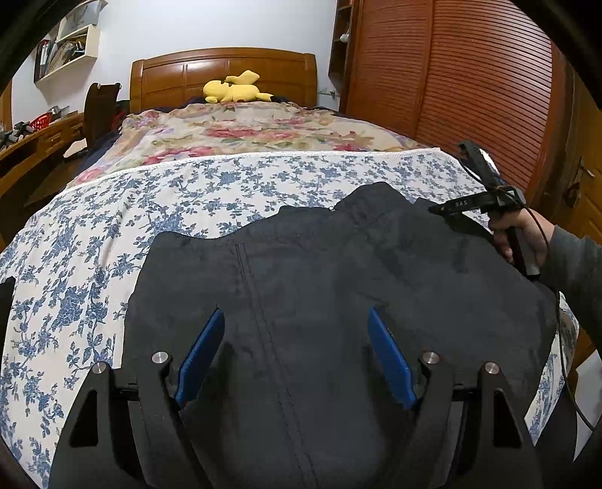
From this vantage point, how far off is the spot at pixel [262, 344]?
The depth is 139 millimeters.
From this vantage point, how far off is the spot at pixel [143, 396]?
The depth is 49 millimeters.
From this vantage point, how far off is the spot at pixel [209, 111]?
The depth is 1113 millimeters.
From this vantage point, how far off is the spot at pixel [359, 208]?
The depth is 290 millimeters.
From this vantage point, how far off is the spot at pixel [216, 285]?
The depth is 178 millimeters.
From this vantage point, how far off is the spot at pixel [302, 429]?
The depth is 96 millimeters.
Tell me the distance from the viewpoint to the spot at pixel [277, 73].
Looks like 1380 millimeters.
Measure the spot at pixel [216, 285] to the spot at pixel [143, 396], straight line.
Close to 131 millimeters.
